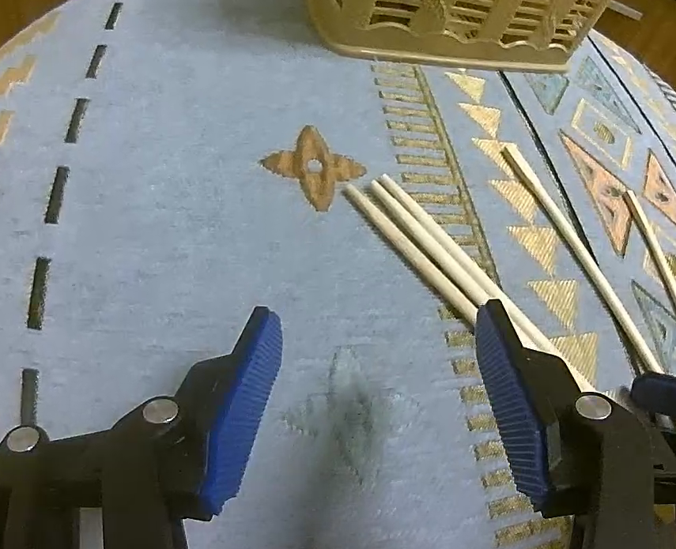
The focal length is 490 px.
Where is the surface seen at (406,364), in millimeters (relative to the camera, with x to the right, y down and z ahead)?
(23, 31, 164)

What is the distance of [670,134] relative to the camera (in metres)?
0.297

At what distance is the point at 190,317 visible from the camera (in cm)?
15.3

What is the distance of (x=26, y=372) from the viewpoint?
129 millimetres

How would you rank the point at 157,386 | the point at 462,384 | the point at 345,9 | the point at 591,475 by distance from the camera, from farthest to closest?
1. the point at 345,9
2. the point at 462,384
3. the point at 157,386
4. the point at 591,475

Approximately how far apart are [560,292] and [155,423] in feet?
0.567

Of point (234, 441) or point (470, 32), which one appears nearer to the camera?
point (234, 441)

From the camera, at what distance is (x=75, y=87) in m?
0.186

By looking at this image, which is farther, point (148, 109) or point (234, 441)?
point (148, 109)

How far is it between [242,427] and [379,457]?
0.069m

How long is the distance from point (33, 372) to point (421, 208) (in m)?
0.160

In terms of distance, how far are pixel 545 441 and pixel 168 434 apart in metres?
0.063

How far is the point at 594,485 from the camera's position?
0.062 meters

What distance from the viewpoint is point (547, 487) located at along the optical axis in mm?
68

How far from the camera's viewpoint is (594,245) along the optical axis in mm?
214

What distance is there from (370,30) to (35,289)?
0.656 ft

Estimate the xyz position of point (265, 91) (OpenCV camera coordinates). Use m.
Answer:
(-0.035, -0.084, 0.212)

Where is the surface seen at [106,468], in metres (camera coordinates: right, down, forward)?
(-0.037, 0.032, 0.068)

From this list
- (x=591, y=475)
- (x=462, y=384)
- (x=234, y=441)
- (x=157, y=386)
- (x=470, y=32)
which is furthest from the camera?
(x=470, y=32)

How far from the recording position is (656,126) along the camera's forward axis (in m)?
0.296

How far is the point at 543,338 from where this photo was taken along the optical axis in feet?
0.587

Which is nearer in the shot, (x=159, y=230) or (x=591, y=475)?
(x=591, y=475)

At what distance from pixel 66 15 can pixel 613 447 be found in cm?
29.1
